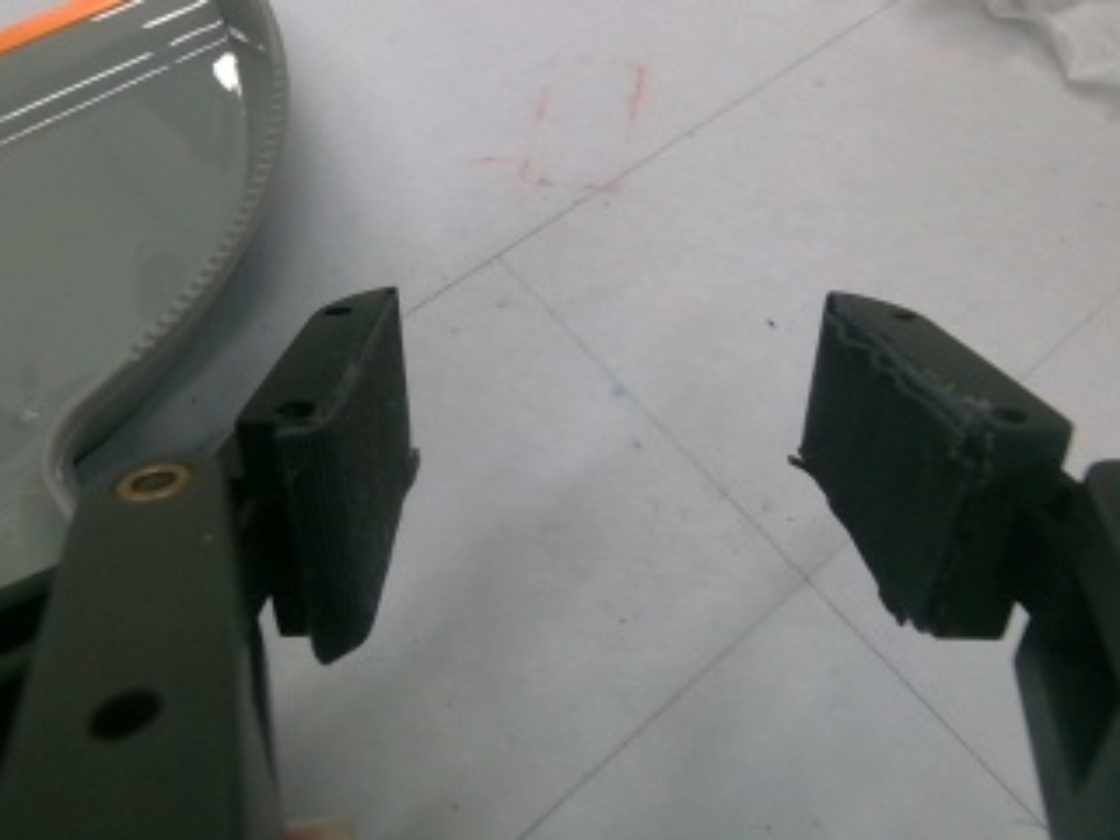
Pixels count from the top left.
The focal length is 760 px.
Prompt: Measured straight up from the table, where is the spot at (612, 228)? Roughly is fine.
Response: Approx. 0 mm.

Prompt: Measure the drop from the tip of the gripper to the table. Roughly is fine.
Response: Approx. 41 mm.

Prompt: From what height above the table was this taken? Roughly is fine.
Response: Approx. 136 mm.

